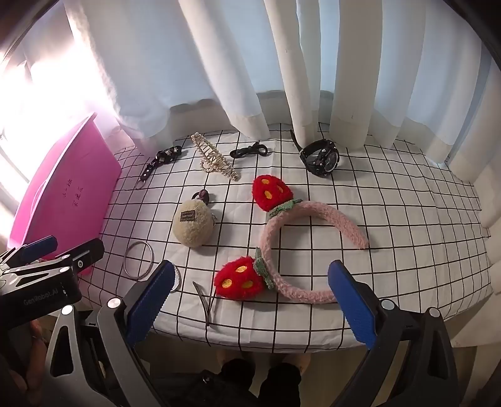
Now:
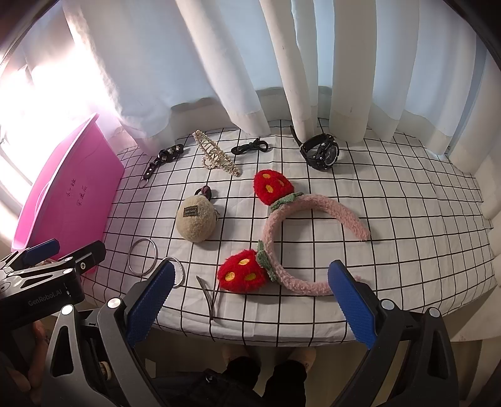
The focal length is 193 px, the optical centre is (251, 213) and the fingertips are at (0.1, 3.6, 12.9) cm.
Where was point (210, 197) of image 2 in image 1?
[208, 201]
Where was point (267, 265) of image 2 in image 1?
[264, 273]
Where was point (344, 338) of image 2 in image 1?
[340, 345]
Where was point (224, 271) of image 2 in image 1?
[221, 278]
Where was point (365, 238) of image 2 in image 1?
[363, 246]
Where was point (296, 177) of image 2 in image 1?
[295, 183]
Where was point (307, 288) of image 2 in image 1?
[304, 297]
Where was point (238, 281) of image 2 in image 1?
[234, 289]
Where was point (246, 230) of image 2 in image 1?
[243, 236]
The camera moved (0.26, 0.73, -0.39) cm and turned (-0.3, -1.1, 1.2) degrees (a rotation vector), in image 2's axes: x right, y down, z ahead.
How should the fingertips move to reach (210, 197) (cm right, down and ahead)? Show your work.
Same point in image 1: (208, 201)
Lens distortion: small
Corrected for the turn = (208, 201) rotated by (0.3, 1.1, -1.2) degrees = (212, 201)
Shift in y = 201 - 197 = 4 px, too small to triangulate
Estimated depth ≈ 33.6 cm
Right of the camera = (x - centre x) · depth / focal length = (210 - 251) · 33.6 / 193 = -7.1 cm
Down from the camera = (y - centre y) · depth / focal length = (197 - 213) · 33.6 / 193 = -2.8 cm
Offset = (right, down, depth) - fingertips = (-7.1, -2.8, 33.6) - (0.1, 3.6, 12.9) = (-7.2, -6.4, 20.7) cm
Between the fingers? no
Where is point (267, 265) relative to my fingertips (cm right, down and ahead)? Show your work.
Same point in image 1: (264, 273)
Lens distortion: small
Corrected for the turn = (264, 273) rotated by (0.3, 1.1, -1.2) degrees = (269, 272)
Shift in y = 272 - 265 = 7 px, too small to triangulate
Estimated depth ≈ 23.3 cm
Right of the camera ≈ 2.0 cm
Down from the camera ≈ 6.5 cm
Offset = (right, down, depth) - fingertips = (2.0, 6.5, 23.3) - (0.1, 3.6, 12.9) = (1.9, 2.9, 10.4) cm
Between the fingers? no
